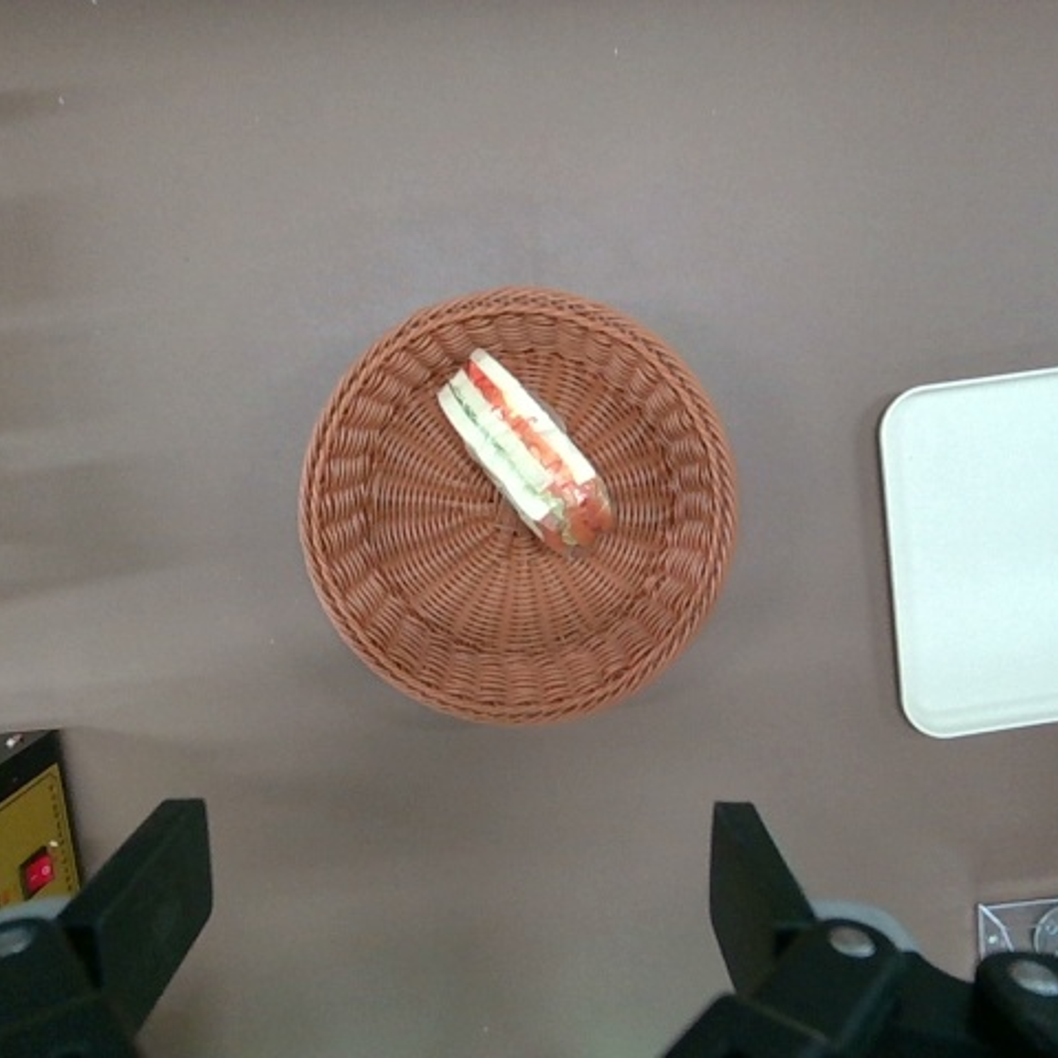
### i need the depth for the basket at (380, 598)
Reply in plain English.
The image puts the basket at (380, 598) at a depth of 614 mm.

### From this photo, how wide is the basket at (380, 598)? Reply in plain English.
From the image, the width of the basket at (380, 598) is estimated at 291 mm.

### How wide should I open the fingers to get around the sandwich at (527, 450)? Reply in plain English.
Width-wise, the sandwich at (527, 450) comes in at 52 mm.

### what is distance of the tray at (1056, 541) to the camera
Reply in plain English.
From the lens, the tray at (1056, 541) is about 635 mm away.

